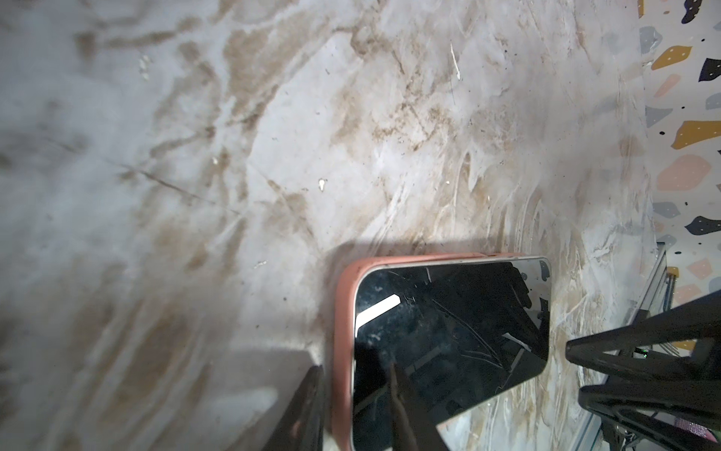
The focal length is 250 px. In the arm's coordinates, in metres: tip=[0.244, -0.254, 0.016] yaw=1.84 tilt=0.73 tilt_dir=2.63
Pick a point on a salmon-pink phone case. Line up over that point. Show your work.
Salmon-pink phone case: at (343, 312)
Going straight down, the gripper lands at: (353, 384)
Error right in the image ≈ -0.004 m
Error up in the image ≈ 0.025 m
Image right, in the arm's axes = (cos(yaw), sin(yaw)) = (cos(1.84), sin(1.84)) = (-0.266, 0.964)
Image up, in the arm's axes = (-sin(yaw), cos(yaw)) = (-0.964, -0.266)
Move = error right × image right + error up × image up = -0.004 × (-0.266, 0.964) + 0.025 × (-0.964, -0.266) = (-0.023, -0.011) m
Goal = tip + move = (0.244, -0.254) + (-0.023, -0.011) = (0.221, -0.265) m
Distance to move = √((-0.023)² + (-0.011)²) = 0.025 m
Lined up before the move (within 0.02 m)? 0.025 ≥ 0.02, so no
